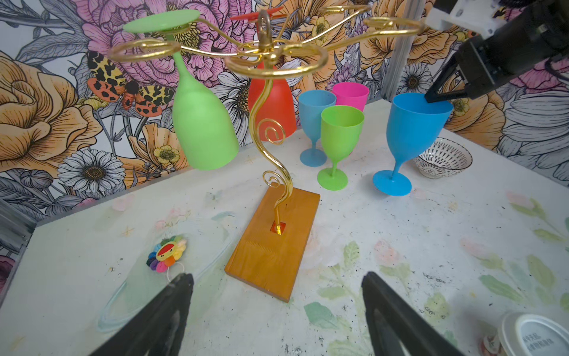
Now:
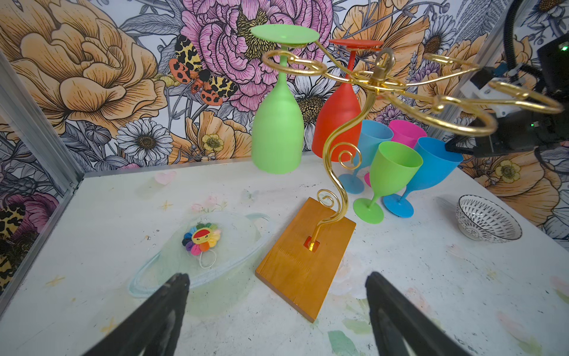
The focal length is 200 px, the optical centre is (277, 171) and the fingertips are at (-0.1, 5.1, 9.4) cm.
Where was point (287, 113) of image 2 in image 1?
[201, 104]
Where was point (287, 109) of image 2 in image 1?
[198, 100]
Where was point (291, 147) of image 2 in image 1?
[219, 139]
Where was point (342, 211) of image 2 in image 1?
[288, 187]
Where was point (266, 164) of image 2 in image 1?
[199, 163]
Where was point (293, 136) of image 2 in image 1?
[216, 127]
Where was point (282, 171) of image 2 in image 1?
[219, 165]
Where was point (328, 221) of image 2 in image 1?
[281, 200]
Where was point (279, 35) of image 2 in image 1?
[159, 24]
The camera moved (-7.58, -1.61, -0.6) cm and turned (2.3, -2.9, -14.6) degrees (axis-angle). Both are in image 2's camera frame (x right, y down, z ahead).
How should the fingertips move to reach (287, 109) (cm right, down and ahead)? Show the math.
Same point in image 1: (198, 100)
Lens distortion: small
With the camera's turn undone = (198, 100) rotated by (-2.3, 2.9, 14.6) degrees = (229, 94)
Shift in x = 229 - 287 = -58 px
Pixels from centre = 229 - 277 = -48 px
Depth = (focal length × move right - pixels from centre × move ahead) / shift = (200 × (-7.58) - (-48) × (-0.6)) / (-58) = (-1516 - 28.8) / (-58) = -1544.8 / (-58) = 26.6 cm
Right of the camera ≈ 1.3 cm
Down from the camera ≈ -7.7 cm
From the fingertips = (right, down, depth) - fingertips = (1.3, -7.7, 26.6) - (-0.1, 5.1, 9.4) = (1.4, -12.8, 17.2) cm
Between the fingers? no
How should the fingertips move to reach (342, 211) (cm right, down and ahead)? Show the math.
Same point in image 1: (288, 187)
Lens distortion: small
With the camera's turn undone = (288, 187) rotated by (-2.3, 2.9, 14.6) degrees = (293, 199)
Shift in x = 293 - 342 = -49 px
Pixels from centre = 293 - 277 = 16 px
Depth = (focal length × move right - pixels from centre × move ahead) / shift = (200 × (-7.58) - 16 × (-0.6)) / (-49) = (-1516 - (-9.6)) / (-49) = -1506.4 / (-49) = 30.7 cm
Right of the camera ≈ 10.0 cm
Down from the camera ≈ 5.7 cm
From the fingertips = (right, down, depth) - fingertips = (10.0, 5.7, 30.7) - (-0.1, 5.1, 9.4) = (10.1, 0.6, 21.3) cm
Between the fingers? no
